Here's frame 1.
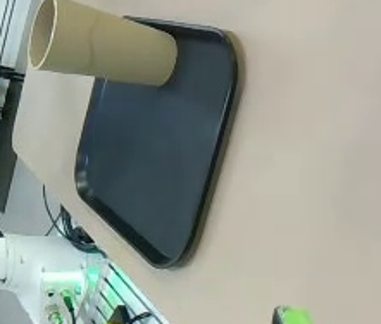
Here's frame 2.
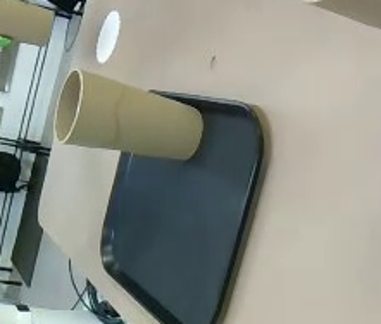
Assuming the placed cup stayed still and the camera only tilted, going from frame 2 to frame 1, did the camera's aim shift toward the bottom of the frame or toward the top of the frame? toward the bottom of the frame
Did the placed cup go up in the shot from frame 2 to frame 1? yes
